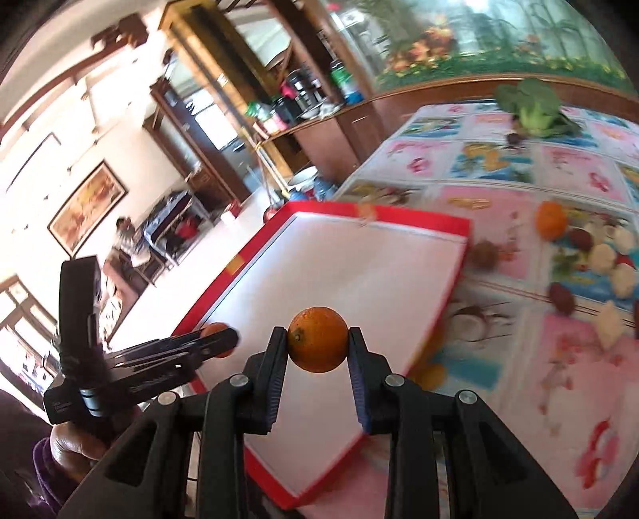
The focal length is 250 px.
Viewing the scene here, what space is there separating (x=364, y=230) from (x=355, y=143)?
1.254 metres

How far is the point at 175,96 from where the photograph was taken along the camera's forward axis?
7.630ft

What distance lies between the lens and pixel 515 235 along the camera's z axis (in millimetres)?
163

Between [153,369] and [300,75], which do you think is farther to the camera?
[300,75]

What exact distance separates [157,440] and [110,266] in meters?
4.445

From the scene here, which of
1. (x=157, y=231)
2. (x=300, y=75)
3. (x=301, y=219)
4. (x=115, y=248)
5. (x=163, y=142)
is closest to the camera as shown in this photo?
(x=301, y=219)

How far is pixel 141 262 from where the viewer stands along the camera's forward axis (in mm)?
2850

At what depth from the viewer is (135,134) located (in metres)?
3.142

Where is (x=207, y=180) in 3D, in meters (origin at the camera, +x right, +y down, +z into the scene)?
(-1.705, -1.392, 3.375)

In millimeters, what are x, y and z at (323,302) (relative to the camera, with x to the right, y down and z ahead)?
(6, 29, 218)

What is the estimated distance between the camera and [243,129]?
1.724 metres

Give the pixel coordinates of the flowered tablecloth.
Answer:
[559,359]

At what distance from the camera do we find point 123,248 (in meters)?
2.731

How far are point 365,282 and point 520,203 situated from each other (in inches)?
7.27

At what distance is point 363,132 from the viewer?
123.9cm

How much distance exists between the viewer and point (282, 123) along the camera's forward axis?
143.5cm

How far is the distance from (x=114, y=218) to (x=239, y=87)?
363.1 centimetres

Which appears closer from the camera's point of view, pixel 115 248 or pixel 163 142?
pixel 115 248
